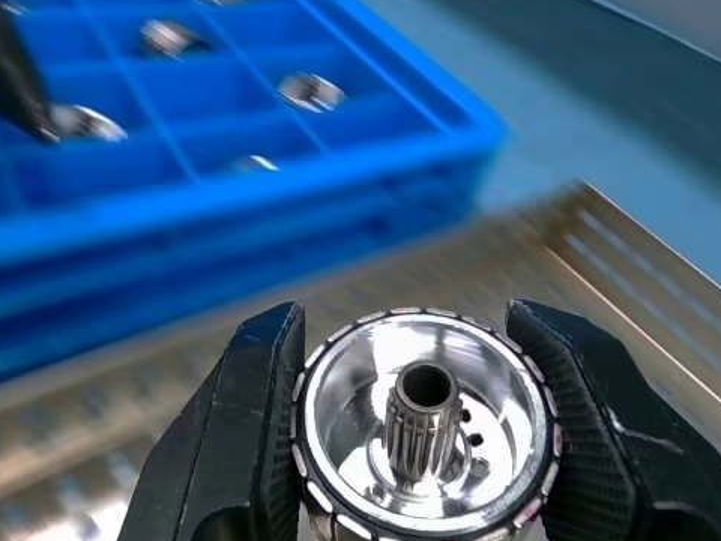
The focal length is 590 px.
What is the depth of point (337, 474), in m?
0.072
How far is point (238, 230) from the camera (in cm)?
19.4
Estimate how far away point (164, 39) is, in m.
0.283
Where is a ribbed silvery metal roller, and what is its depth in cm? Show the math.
Pixel: (427, 471)
Endpoints: (302, 478), (556, 425)
Span in the image = √((556 − 302)² + (478 − 425)²) = 259 px
Real span ≈ 3.2 cm
Distance from the camera = focal length × real span / span in the image = 590 × 3.2 / 259 = 7.3 cm
